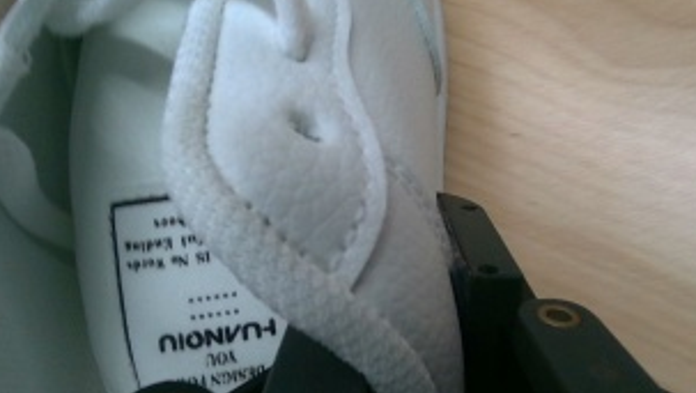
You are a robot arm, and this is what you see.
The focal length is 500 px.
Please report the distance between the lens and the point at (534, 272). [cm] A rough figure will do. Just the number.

14

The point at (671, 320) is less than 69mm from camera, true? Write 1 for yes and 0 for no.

0

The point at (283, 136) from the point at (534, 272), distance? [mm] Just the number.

94

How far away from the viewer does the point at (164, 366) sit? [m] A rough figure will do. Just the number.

0.11

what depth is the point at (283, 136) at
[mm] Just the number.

73

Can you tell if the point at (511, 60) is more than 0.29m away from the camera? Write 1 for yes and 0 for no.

0

